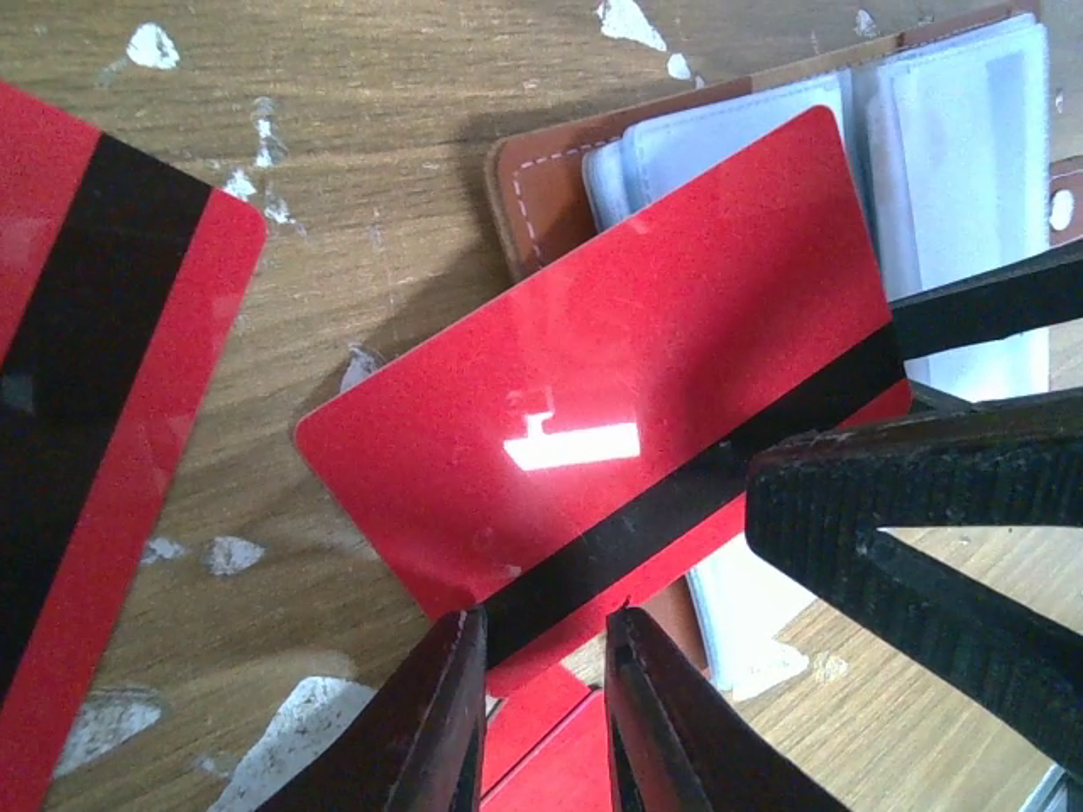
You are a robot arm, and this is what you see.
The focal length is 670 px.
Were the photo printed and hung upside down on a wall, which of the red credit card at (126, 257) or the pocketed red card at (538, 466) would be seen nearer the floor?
the red credit card
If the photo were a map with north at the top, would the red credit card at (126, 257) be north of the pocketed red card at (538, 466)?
yes
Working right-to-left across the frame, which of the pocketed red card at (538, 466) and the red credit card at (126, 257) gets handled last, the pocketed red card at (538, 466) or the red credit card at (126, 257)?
the red credit card
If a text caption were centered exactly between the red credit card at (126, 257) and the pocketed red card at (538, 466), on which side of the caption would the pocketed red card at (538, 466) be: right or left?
right
